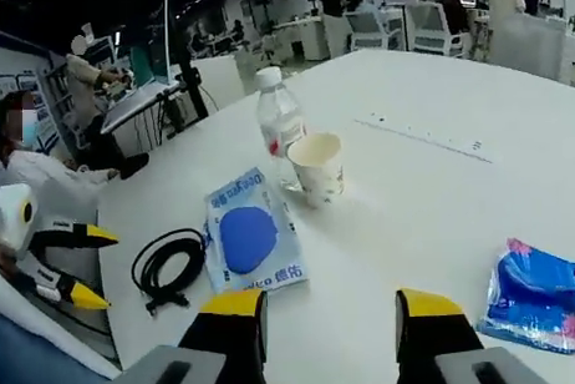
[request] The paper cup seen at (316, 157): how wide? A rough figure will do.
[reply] 5 cm.
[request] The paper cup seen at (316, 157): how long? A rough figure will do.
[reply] 9 cm.
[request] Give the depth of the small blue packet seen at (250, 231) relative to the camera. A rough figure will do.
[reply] 32 cm.
